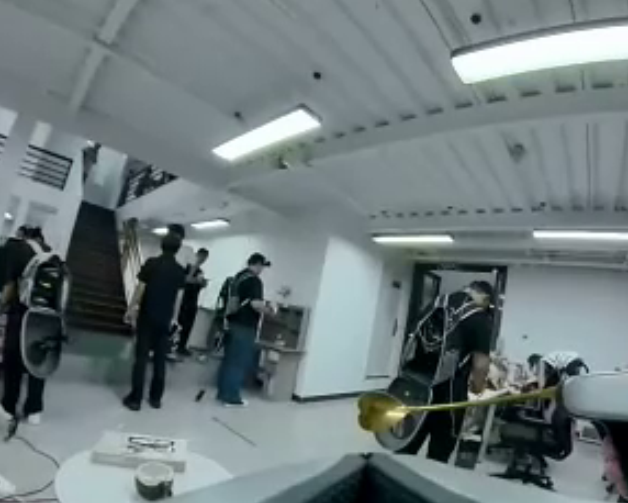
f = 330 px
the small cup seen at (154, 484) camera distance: 0.666 meters.
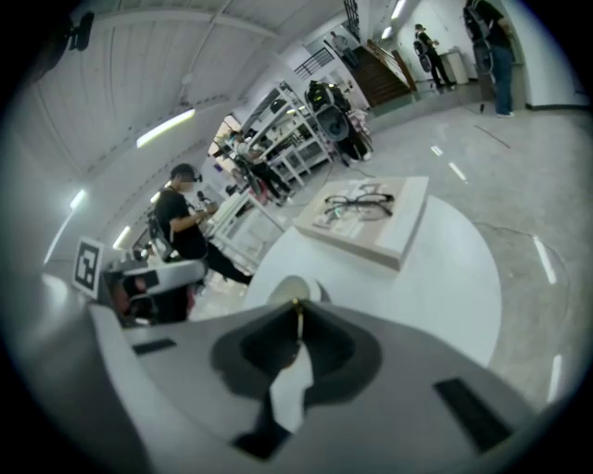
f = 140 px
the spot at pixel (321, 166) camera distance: 2.936 meters.
